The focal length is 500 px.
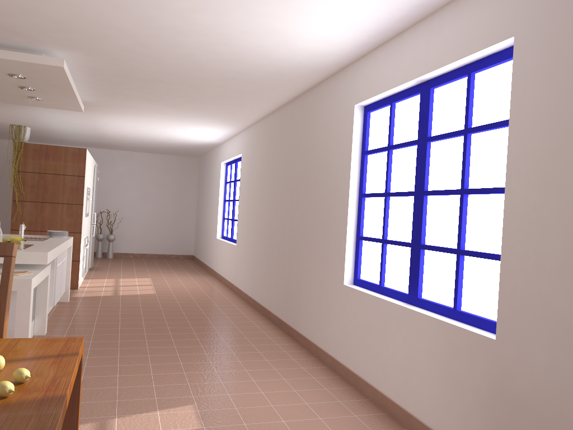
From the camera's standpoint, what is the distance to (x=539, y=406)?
81.7 inches

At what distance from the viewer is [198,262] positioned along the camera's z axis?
11.2m

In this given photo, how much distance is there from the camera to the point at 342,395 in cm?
347

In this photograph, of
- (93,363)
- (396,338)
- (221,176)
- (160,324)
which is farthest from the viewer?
(221,176)

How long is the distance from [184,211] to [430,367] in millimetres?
9926

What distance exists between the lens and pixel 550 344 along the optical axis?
204 centimetres

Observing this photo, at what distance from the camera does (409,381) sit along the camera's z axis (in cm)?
300

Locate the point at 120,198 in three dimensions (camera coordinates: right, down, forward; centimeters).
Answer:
(-390, -39, 1166)

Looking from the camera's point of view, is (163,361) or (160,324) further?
(160,324)

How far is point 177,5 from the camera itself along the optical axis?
3100 mm

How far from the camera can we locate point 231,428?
284cm

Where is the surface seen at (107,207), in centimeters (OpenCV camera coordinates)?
(-418, -18, 1157)

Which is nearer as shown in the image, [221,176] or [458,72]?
[458,72]

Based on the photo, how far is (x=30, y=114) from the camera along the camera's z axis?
7.42 metres

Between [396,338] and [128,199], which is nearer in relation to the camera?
[396,338]

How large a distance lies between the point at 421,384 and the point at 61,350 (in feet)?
6.66

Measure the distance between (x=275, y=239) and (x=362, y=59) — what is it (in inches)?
99.6

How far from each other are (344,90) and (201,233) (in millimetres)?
7644

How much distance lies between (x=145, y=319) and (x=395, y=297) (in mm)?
3108

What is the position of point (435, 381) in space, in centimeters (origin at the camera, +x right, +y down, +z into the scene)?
(83, 92, 275)

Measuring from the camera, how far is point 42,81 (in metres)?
4.71

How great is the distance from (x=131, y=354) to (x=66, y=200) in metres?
3.62

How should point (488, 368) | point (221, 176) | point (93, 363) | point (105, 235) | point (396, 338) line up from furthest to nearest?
1. point (105, 235)
2. point (221, 176)
3. point (93, 363)
4. point (396, 338)
5. point (488, 368)
